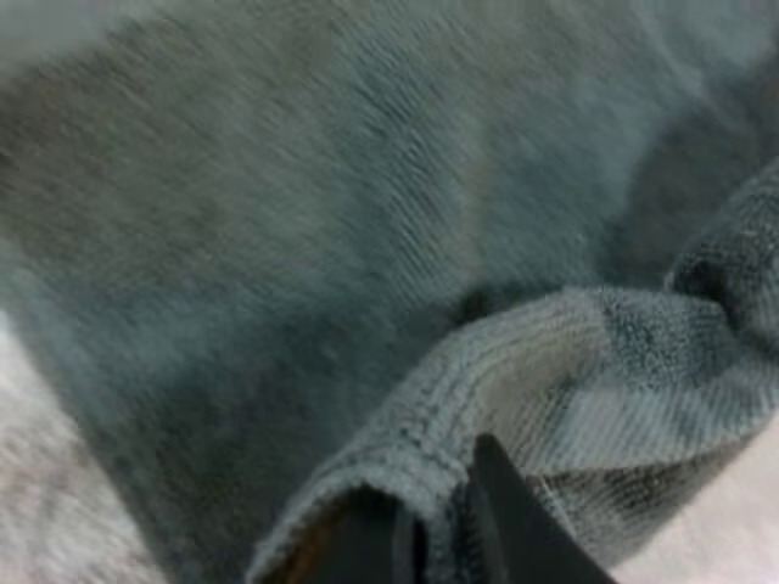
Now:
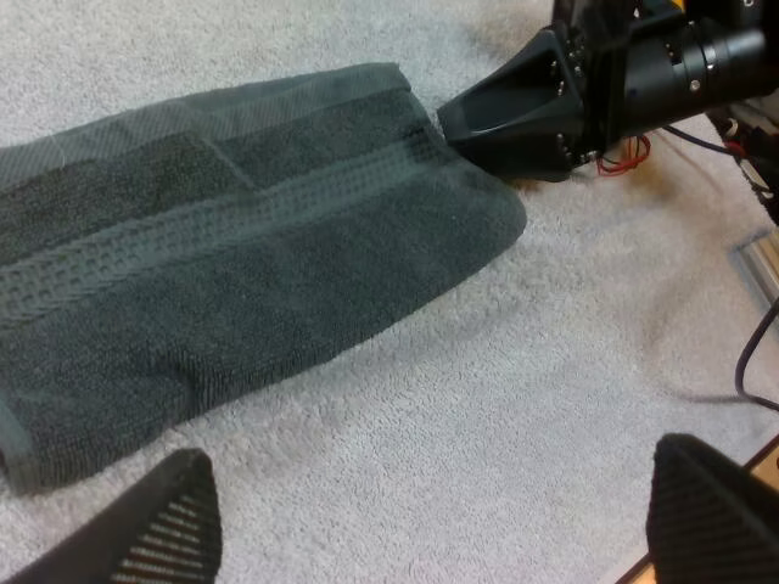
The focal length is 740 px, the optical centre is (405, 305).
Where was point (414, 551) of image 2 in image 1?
out of view
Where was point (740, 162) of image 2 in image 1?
out of view
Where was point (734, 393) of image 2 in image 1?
out of view
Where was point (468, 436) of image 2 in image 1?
out of view
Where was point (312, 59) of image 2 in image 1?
out of view
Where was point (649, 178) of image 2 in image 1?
out of view
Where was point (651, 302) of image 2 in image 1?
out of view
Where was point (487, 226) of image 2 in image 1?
out of view
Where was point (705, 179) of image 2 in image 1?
out of view
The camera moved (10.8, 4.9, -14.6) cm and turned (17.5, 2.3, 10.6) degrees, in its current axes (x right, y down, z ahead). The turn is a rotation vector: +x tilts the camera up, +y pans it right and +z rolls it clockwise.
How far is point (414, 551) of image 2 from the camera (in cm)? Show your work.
In image 1: out of view, so can't triangulate
Depth by eye ≈ 32.9 cm
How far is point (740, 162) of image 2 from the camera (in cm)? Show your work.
In image 1: out of view, so can't triangulate
Depth by eye ≈ 62.4 cm
